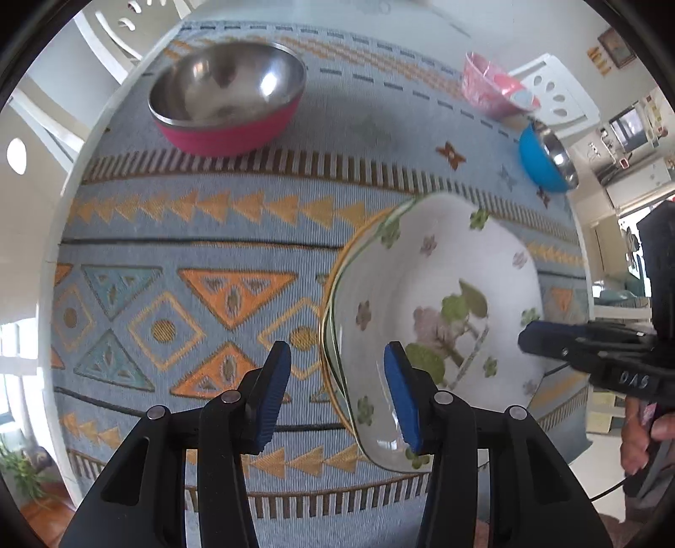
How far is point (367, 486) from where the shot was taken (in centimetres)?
15.7

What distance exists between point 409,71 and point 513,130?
212mm

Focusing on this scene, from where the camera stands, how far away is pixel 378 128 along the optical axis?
227 millimetres

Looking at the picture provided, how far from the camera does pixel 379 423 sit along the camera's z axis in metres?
0.125

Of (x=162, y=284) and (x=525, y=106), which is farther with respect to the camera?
(x=525, y=106)

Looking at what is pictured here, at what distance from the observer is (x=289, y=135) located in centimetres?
20.1

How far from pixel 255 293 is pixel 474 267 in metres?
0.164

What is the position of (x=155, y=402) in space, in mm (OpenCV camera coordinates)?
(-126, 86, 136)

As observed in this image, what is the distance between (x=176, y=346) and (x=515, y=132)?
21.38 inches

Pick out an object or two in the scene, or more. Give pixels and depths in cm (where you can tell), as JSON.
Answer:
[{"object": "blue patterned cloth", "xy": [190, 261], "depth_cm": 16.2}, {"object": "pink steel bowl", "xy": [228, 97], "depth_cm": 17.1}, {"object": "blue steel bowl", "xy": [546, 158]}, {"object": "pale pink bowl", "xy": [493, 88], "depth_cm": 22.9}]

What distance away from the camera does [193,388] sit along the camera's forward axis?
14.6 cm

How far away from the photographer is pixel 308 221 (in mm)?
189

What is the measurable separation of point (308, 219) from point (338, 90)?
0.546 ft

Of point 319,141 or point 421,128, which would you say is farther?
point 421,128

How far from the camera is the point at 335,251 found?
0.190 meters

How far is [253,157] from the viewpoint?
18.9 centimetres

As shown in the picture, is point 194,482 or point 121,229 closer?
point 194,482

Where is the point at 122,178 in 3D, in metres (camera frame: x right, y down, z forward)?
(-0.183, -0.088, 0.156)
